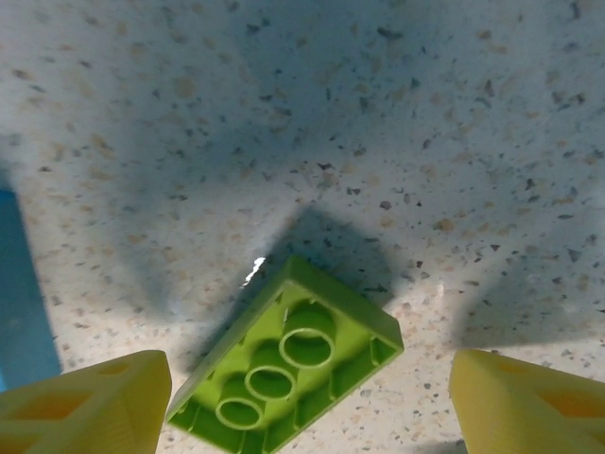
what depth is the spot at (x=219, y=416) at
Roughly 0.101 metres
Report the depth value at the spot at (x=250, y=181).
Roughly 0.081 metres
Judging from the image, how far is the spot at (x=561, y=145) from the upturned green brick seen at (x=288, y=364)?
Roughly 0.077 metres
